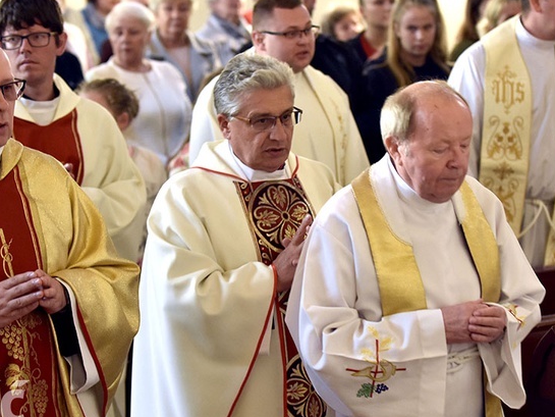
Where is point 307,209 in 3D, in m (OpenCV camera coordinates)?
(0.12, 0.00, 4.36)

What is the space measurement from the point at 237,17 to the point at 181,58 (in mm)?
1019

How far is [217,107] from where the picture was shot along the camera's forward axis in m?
4.29

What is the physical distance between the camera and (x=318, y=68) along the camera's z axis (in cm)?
684

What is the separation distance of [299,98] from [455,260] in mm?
2105

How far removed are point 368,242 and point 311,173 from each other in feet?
2.88

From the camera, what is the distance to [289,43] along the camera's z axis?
17.8ft

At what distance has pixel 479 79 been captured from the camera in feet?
19.5

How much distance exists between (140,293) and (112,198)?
80cm

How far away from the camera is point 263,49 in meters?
5.54

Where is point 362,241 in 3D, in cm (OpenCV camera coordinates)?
(29, 11, 369)

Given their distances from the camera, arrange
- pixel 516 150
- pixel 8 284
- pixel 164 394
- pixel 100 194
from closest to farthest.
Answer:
pixel 8 284
pixel 164 394
pixel 100 194
pixel 516 150

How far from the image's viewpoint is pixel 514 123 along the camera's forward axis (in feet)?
19.5

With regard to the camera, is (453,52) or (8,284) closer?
(8,284)

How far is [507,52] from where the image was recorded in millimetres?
5977

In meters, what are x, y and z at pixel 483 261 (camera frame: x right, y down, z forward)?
(0.71, 0.18, 3.73)

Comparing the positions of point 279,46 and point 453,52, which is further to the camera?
point 453,52

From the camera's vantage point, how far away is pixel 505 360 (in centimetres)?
363

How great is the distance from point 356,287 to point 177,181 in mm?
961

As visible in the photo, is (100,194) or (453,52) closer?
(100,194)

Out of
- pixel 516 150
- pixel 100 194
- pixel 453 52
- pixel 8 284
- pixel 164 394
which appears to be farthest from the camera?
pixel 453 52

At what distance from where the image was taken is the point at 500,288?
378 centimetres

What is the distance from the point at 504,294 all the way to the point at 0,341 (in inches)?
68.2
